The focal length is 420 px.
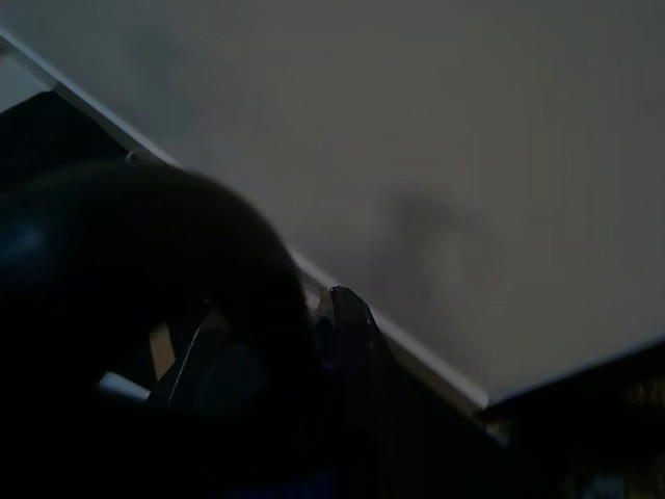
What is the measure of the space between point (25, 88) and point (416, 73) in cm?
109.5

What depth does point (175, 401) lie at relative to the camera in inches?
2.52

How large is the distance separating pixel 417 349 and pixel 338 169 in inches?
13.15

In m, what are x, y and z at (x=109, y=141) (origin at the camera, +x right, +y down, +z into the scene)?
(-0.490, -0.222, 0.927)

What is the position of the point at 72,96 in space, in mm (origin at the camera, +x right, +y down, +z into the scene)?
(-573, -322, 926)

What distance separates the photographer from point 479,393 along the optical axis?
23.87 inches

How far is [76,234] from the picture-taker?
0.06 metres

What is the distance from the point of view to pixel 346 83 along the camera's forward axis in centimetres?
33.3

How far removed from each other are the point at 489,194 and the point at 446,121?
2.64 inches

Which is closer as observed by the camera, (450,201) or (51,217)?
(51,217)

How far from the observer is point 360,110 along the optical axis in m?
0.34

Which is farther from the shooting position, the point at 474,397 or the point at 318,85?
the point at 474,397

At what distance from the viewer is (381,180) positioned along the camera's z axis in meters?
0.39

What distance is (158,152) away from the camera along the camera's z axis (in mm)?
807

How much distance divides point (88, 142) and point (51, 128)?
105mm

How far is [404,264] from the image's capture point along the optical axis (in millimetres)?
479

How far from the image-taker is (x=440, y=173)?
0.34 metres

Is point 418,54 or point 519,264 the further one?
point 519,264

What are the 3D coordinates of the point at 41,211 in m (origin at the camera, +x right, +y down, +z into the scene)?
(-0.043, -0.005, 0.062)

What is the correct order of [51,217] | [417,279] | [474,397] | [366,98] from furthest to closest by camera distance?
[474,397] → [417,279] → [366,98] → [51,217]

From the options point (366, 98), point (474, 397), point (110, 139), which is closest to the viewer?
point (366, 98)

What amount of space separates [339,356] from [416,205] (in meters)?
0.33

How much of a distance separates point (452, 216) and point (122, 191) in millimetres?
324
